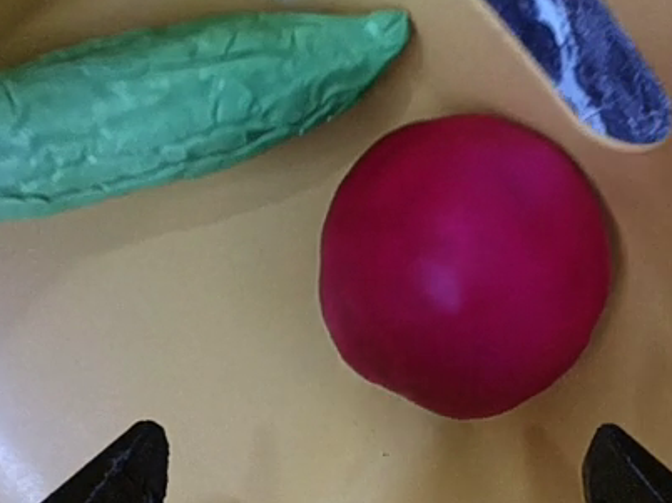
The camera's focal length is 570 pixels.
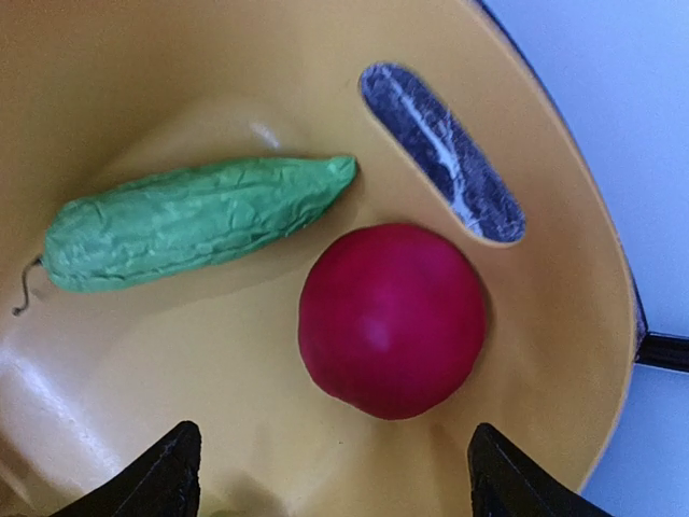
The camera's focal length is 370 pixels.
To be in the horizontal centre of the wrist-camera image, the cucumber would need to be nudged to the right.
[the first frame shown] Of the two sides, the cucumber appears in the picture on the left.
